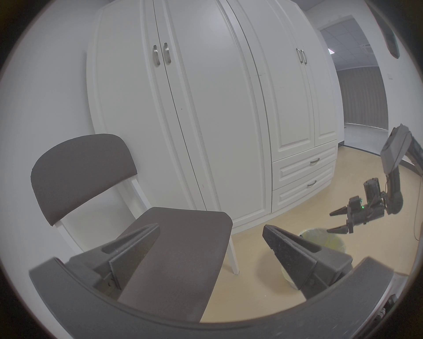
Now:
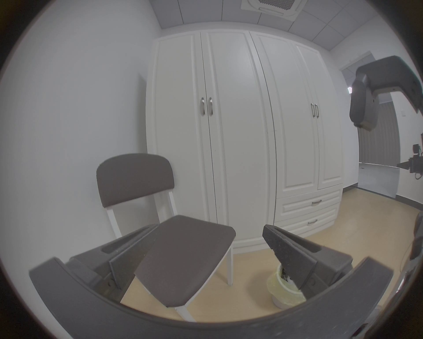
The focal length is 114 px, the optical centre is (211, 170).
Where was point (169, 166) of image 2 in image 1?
[125, 145]
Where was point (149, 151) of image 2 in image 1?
[96, 131]
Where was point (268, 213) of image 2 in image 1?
[265, 181]
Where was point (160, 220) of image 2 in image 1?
[135, 216]
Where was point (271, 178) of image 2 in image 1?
[262, 137]
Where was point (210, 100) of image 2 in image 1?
[166, 47]
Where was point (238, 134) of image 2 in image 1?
[210, 83]
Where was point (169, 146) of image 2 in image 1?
[118, 118]
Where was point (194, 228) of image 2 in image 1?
[171, 223]
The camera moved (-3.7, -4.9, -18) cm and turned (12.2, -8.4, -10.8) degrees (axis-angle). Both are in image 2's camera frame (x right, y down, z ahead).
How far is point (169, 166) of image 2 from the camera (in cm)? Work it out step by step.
Match in image 1: (125, 145)
Lens distortion: too large to triangulate
Depth ≈ 63.5 cm
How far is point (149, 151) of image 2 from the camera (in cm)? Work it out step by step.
Match in image 1: (96, 131)
Lens distortion: too large to triangulate
Depth ≈ 64.9 cm
